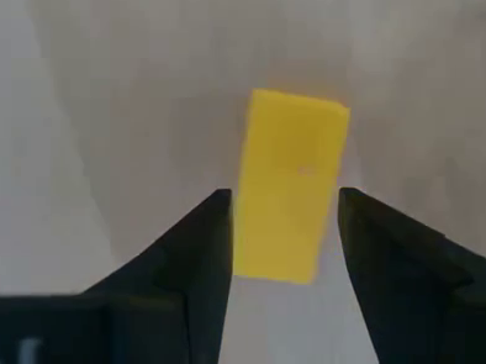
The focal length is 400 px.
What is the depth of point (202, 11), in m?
0.119
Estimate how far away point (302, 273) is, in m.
0.125
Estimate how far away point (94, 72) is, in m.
0.124
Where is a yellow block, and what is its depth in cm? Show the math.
Pixel: (292, 146)
Endpoints: (271, 279), (301, 96)
Apparent size = √((301 − 271)² + (279 − 96)²) = 185 px
True size ≈ 5.8 cm
Depth = focal length × true size / apparent size = 400 × 5.8 / 185 = 12.5 cm
